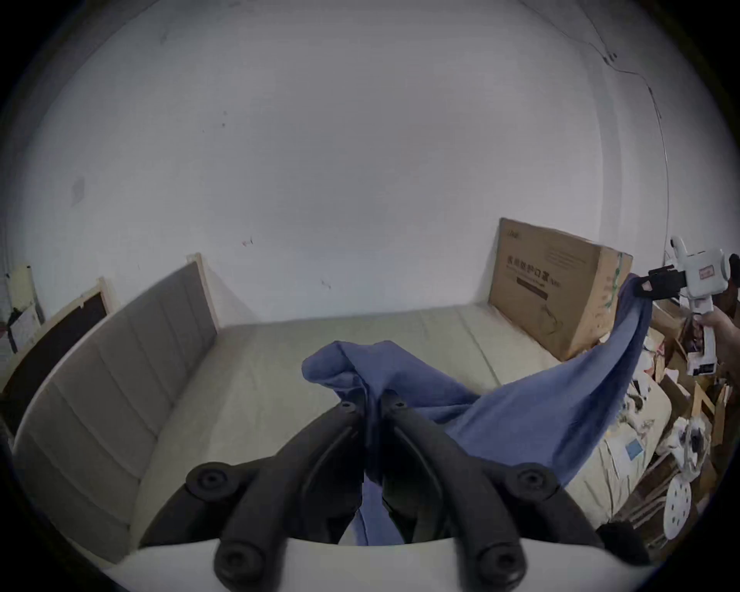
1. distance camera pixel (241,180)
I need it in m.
0.73 metres
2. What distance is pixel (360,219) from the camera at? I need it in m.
0.89 metres
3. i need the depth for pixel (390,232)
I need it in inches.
37 inches
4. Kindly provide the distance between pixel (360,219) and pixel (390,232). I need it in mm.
144 millimetres
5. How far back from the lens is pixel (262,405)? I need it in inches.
22 inches
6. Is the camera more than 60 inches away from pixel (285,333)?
no
